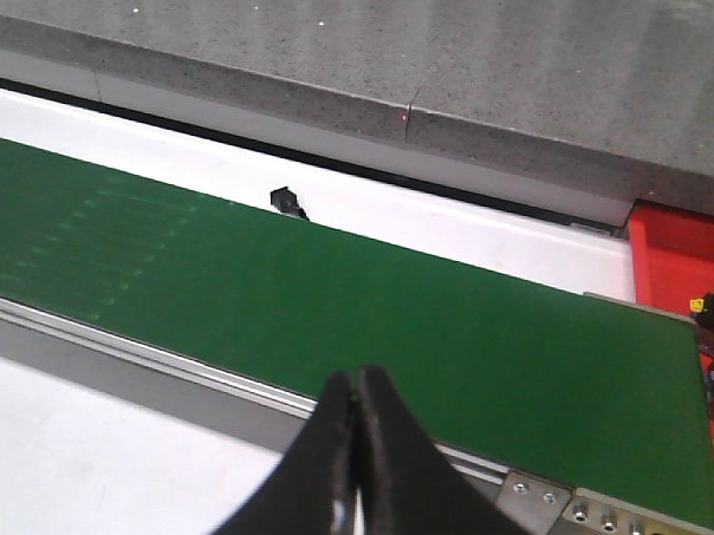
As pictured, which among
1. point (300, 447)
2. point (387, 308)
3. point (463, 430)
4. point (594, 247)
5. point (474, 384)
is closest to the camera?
point (300, 447)

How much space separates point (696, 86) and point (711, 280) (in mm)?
227

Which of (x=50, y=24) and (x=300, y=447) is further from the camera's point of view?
(x=50, y=24)

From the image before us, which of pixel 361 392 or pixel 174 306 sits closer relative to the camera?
pixel 361 392

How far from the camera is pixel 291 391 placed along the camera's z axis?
33.6 cm

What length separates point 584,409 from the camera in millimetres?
344

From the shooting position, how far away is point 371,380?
0.107m

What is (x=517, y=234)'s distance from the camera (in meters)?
0.574

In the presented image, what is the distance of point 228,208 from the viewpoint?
451mm

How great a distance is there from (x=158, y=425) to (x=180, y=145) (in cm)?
34.8

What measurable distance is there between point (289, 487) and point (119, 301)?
0.331 m

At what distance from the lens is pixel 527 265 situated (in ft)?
1.778

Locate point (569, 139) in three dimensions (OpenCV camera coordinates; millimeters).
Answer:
(191, -115, 526)

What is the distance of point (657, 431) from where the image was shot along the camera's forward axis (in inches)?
13.28

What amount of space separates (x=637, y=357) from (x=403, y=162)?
309 mm

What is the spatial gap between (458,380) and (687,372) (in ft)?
0.485

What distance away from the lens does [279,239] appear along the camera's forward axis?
43.1 cm

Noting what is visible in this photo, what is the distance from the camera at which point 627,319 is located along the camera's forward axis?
15.77 inches

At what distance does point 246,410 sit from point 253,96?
349 millimetres

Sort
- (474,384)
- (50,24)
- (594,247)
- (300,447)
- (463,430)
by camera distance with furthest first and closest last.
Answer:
1. (50,24)
2. (594,247)
3. (474,384)
4. (463,430)
5. (300,447)

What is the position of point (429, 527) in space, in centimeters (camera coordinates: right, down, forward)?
(0.8, 2.8, 6.4)

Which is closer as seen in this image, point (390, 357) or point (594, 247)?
point (390, 357)

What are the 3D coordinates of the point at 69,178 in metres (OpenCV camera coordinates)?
(-0.230, -0.071, 0.464)
